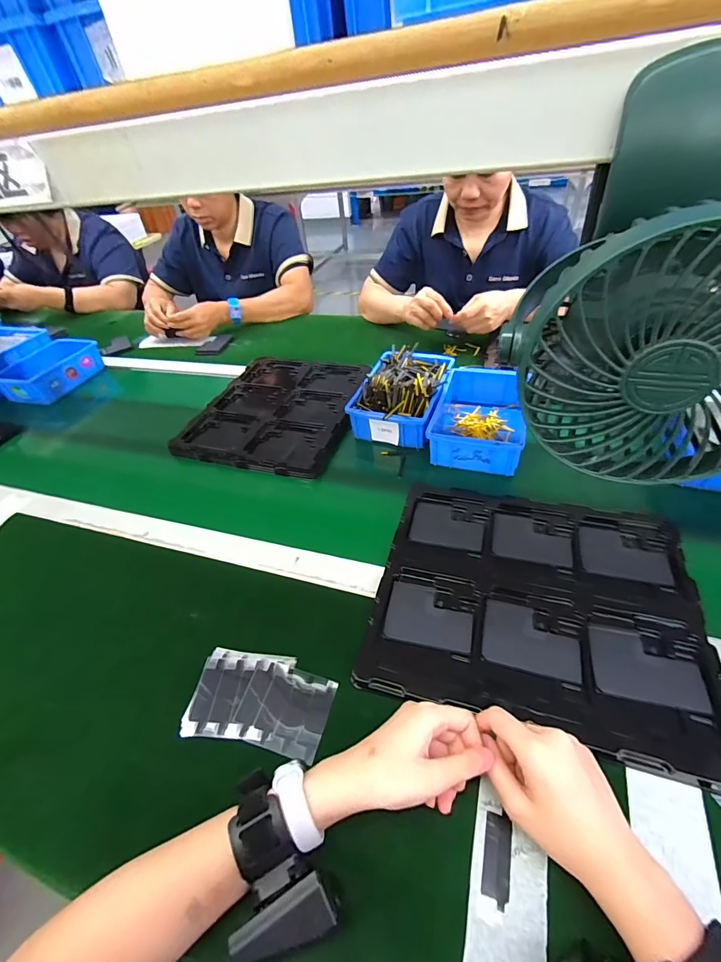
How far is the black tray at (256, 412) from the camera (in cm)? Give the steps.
Opposite edges: (170, 450), (367, 369)
Real size ≈ 40.3 cm
Size in the image = √((367 − 170)² + (450 − 369)²) = 213 px
Focal length ≈ 400 px
Distance = focal length × real size ÷ size in the image = 400 × 40.3 ÷ 213 = 75.7 cm
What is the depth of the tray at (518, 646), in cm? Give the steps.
Opposite edges: (379, 581), (720, 683)
Real size ≈ 39.2 cm
Size in the image = √((720 − 379)² + (683 − 581)²) = 356 px
Distance = focal length × real size ÷ size in the image = 400 × 39.2 ÷ 356 = 44.0 cm
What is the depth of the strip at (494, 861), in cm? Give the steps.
Opposite edges: (505, 813), (497, 908)
Real size ≈ 7.2 cm
Size in the image = √((505 − 497)² + (908 − 813)²) = 95 px
Distance = focal length × real size ÷ size in the image = 400 × 7.2 ÷ 95 = 30.3 cm
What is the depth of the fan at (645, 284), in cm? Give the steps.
Opposite edges: (685, 47), (682, 482)
Real size ≈ 19.3 cm
Size in the image = √((685 − 682)² + (482 − 47)²) = 435 px
Distance = focal length × real size ÷ size in the image = 400 × 19.3 ÷ 435 = 17.7 cm
